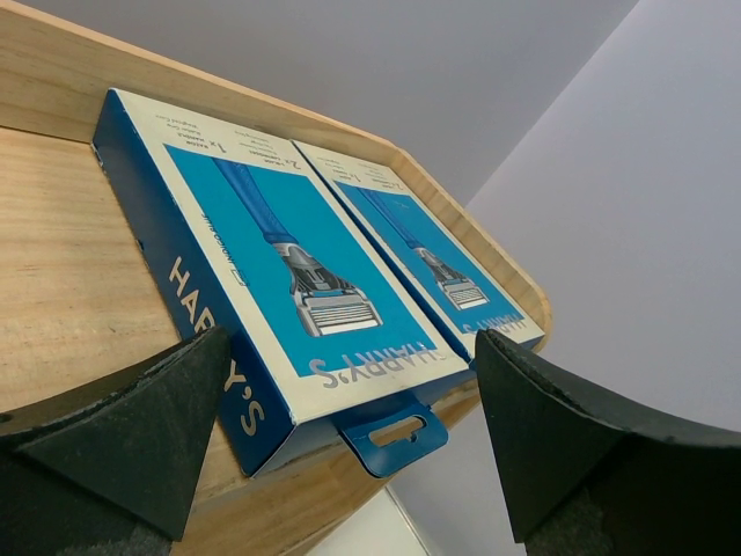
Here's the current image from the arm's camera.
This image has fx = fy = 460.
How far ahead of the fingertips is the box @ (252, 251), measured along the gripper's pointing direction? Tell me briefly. Around 46 millimeters to go.
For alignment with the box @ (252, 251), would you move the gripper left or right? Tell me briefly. Left, judging by the image.
